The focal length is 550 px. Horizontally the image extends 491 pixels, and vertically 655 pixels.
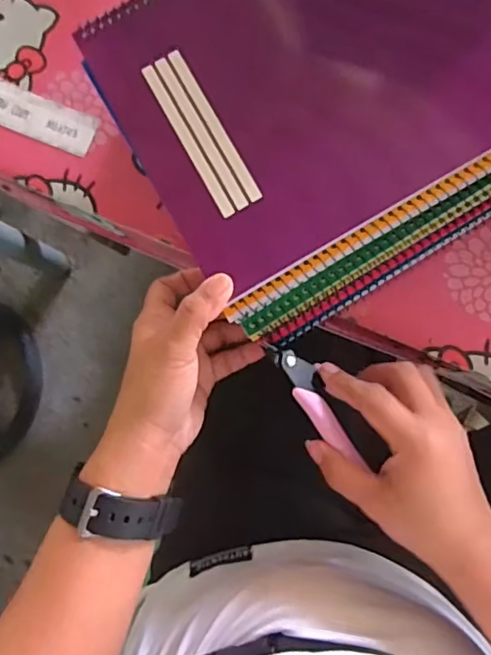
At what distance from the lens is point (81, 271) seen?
1317 mm

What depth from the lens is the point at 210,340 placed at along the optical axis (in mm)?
380

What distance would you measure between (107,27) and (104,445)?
256mm

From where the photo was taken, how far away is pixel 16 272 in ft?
4.70

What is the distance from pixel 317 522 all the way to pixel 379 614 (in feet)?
0.31

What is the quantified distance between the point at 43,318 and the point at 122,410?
3.467 feet

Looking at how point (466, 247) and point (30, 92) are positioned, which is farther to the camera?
point (30, 92)

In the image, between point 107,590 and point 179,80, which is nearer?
point 107,590

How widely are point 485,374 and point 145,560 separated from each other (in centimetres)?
23.9

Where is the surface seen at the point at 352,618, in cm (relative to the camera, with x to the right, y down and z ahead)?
(6.7, 17.7, 34.0)

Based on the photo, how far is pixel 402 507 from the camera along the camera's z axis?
1.022 feet

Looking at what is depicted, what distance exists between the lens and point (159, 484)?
335mm

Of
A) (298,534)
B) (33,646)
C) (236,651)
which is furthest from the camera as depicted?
(298,534)

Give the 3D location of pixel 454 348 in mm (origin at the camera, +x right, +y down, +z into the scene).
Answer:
(139, 14, 355)

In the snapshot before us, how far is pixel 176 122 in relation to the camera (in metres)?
0.34

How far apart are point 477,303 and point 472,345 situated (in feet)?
0.09

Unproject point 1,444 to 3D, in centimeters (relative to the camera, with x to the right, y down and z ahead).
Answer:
(-51.7, 24.9, 126.3)

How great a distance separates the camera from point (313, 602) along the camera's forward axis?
1.133 ft

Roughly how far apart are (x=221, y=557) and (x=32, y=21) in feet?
1.40

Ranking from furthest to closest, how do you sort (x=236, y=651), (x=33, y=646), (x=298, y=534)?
(x=298, y=534), (x=236, y=651), (x=33, y=646)

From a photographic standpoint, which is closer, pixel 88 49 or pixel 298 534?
pixel 88 49

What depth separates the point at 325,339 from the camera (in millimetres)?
459

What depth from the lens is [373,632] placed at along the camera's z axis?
13.15 inches
